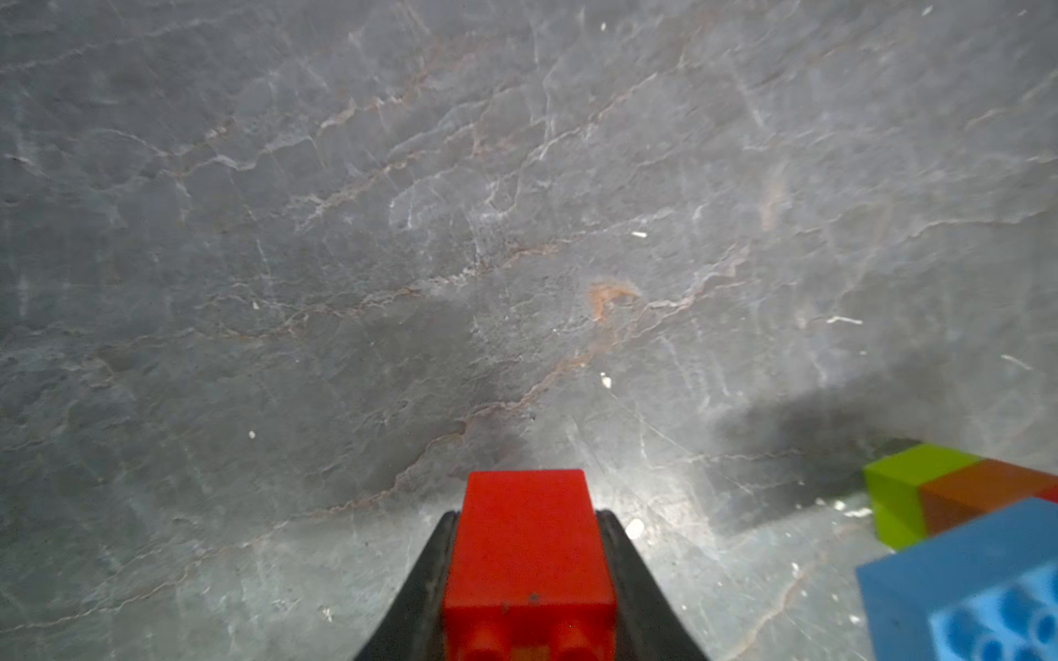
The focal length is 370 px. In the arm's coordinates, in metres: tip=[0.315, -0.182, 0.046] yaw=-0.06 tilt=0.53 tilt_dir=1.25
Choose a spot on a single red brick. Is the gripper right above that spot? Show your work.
Single red brick: pixel (525, 573)
Going straight down, the gripper lands at: (526, 542)
Offset right in the image ~ -0.003 m
Offset up in the image ~ 0.007 m (measured in the arm's xy plane; from this camera angle, the point appears below the landing spot)
Image right, in the arm's axes = (cos(yaw), sin(yaw)) = (cos(-0.06), sin(-0.06)) = (0.998, -0.060)
Image up, in the arm's axes = (-sin(yaw), cos(yaw)) = (0.060, 0.998)
Move = offset right * image right + offset up * image up = -0.003 * (0.998, -0.060) + 0.007 * (0.060, 0.998) = (-0.003, 0.007) m
New position = tip + move = (0.315, -0.182) + (-0.003, 0.007) = (0.312, -0.175) m
Length of the move = sqrt((-0.003)**2 + 0.007**2) = 0.008 m
Lined up (within 0.02 m)? 0.008 < 0.02, so yes
